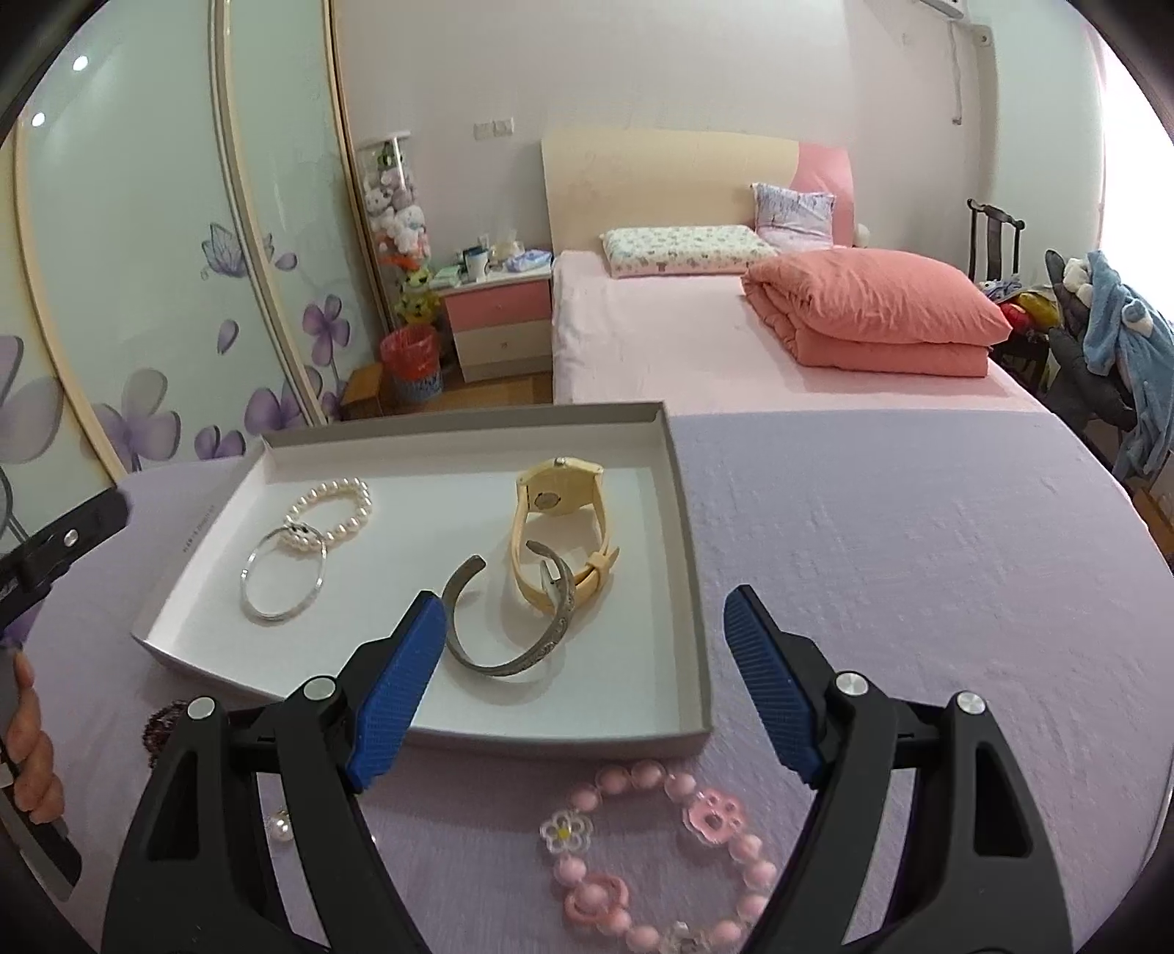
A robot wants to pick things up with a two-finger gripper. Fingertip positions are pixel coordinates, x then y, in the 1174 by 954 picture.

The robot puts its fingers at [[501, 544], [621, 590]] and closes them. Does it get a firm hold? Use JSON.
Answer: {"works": true}

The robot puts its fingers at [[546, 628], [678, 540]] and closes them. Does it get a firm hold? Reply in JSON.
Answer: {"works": false, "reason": "slips"}

